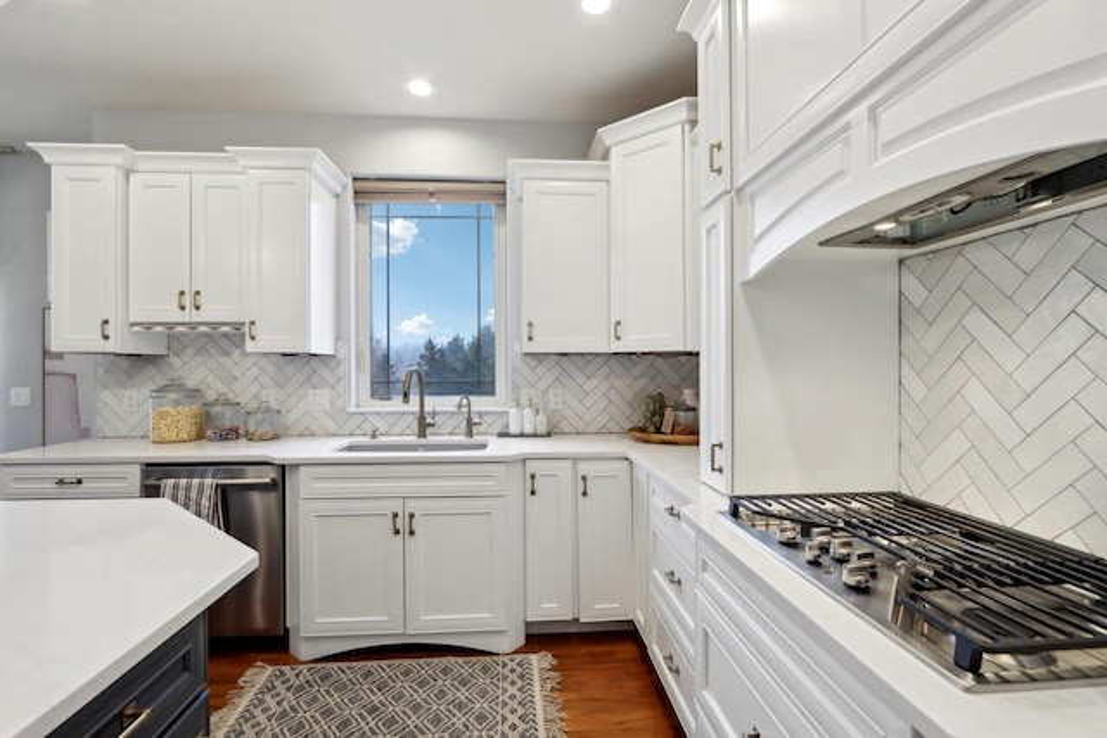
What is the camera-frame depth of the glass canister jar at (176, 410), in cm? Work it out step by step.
Edges: (176, 378), (176, 443)
Real size across the view ≈ 33.7 cm
Size in pixels = 443 - 378 = 65 px
Focal length ≈ 570 px
Distance from the camera = focal length × real size / size in pixels = 570 × 33.7 / 65 = 295.5 cm
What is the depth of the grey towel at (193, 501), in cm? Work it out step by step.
Edges: (160, 484), (224, 520)
Real size across the view ≈ 32.5 cm
Size in pixels = √((224 - 160)² + (520 - 484)²) = 73 px
Distance from the camera = focal length × real size / size in pixels = 570 × 32.5 / 73 = 253.8 cm
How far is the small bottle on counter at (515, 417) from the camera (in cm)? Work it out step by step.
Edges: (516, 398), (516, 435)
Real size across the view ≈ 20.4 cm
Size in pixels = 435 - 398 = 37 px
Distance from the camera = focal length × real size / size in pixels = 570 × 20.4 / 37 = 314.3 cm
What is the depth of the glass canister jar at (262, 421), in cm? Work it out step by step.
Edges: (262, 401), (262, 441)
Real size across the view ≈ 21.5 cm
Size in pixels = 441 - 401 = 40 px
Distance from the camera = focal length × real size / size in pixels = 570 × 21.5 / 40 = 306.4 cm
